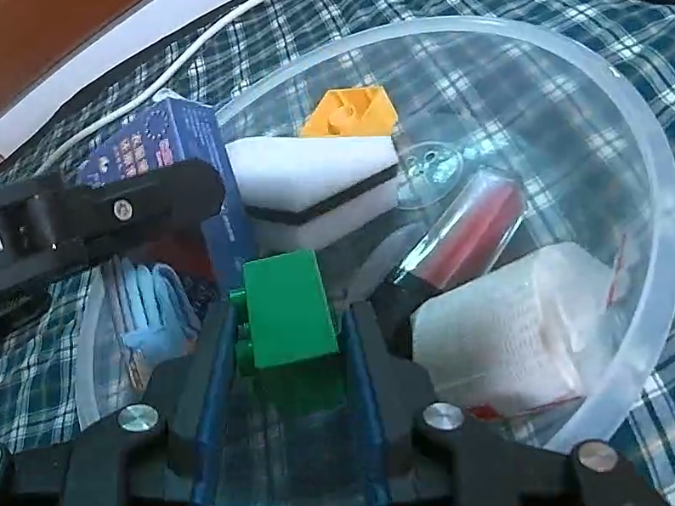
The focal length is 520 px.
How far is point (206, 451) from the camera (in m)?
0.074
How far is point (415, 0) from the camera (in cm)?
30.5
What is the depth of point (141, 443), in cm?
7.2
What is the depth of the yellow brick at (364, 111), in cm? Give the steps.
Actual size: about 3.7 cm
Edge pixels: (311, 112), (395, 111)
Size in pixels = sqrt((395 - 311)^2 + (112 - 111)^2) = 84 px
Distance = focal length * actual size / size in pixels = 520 * 3.7 / 84 = 22.9 cm
